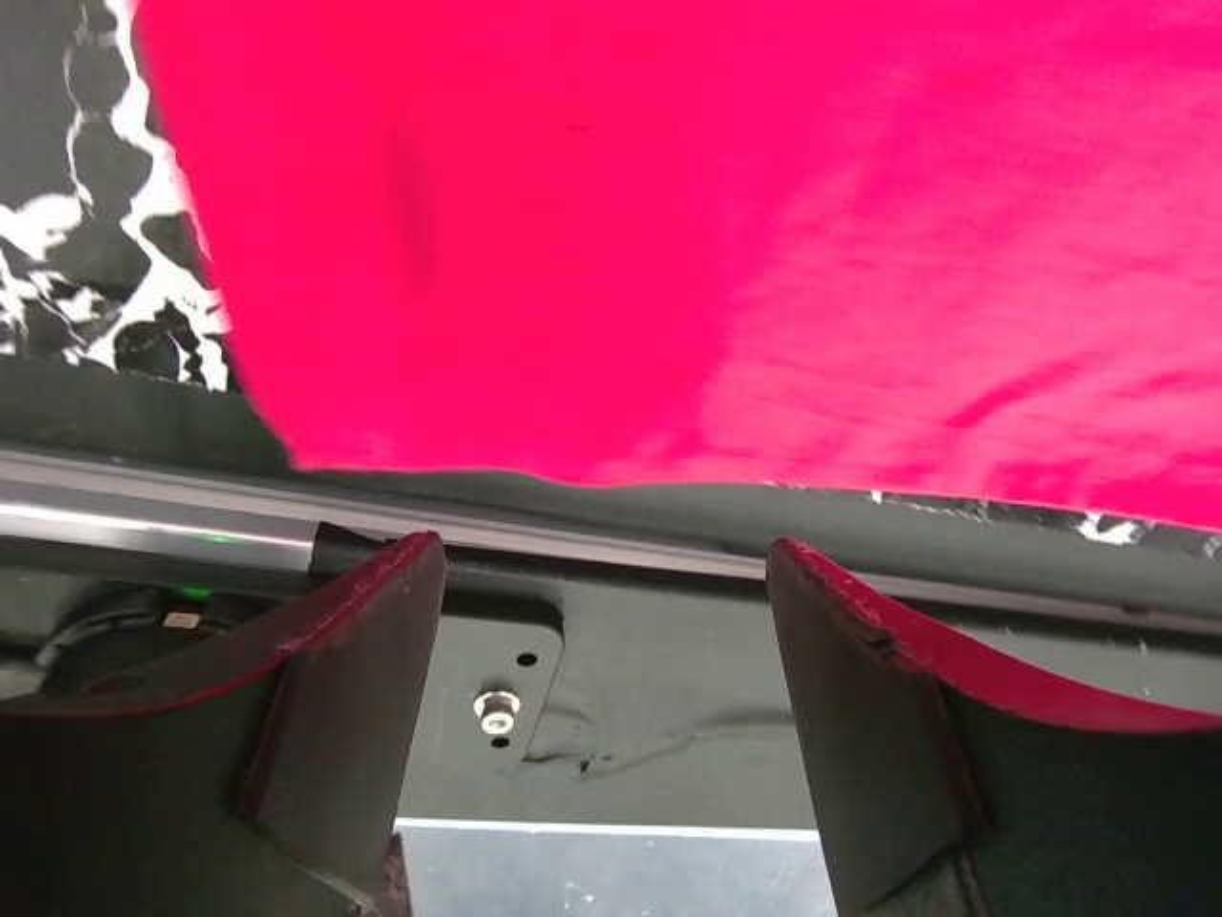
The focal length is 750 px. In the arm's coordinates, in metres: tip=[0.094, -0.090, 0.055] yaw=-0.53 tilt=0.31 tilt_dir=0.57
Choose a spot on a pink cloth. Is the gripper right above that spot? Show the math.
Pink cloth: pixel (842, 243)
Going straight down, the gripper lands at: (581, 448)
Error right in the picture ≈ 0.058 m
Error up in the picture ≈ 0.049 m
Picture right, in the arm's axes = (cos(yaw), sin(yaw)) = (cos(-0.53), sin(-0.53)) = (0.863, -0.506)
Picture up, in the arm's axes = (-sin(yaw), cos(yaw)) = (0.506, 0.863)
Move = error right × picture right + error up × picture up = 0.058 × (0.863, -0.506) + 0.049 × (0.506, 0.863) = (0.075, 0.013) m
Target = tip + move = (0.094, -0.090) + (0.075, 0.013) = (0.169, -0.077) m
Distance to move = √(0.075² + 0.013²) = 0.076 m
Lined up (within 0.02 m)? 0.076 ≥ 0.02, so no
